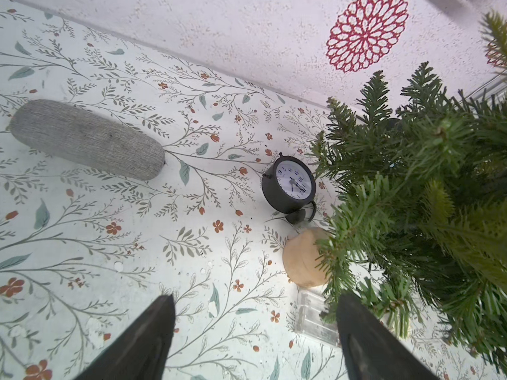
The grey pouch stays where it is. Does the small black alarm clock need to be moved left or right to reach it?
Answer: left
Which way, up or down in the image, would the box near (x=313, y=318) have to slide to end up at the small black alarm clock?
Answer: up
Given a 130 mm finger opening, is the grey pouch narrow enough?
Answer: yes
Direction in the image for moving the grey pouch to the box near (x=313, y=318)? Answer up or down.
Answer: down
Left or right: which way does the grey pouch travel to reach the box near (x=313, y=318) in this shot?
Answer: right
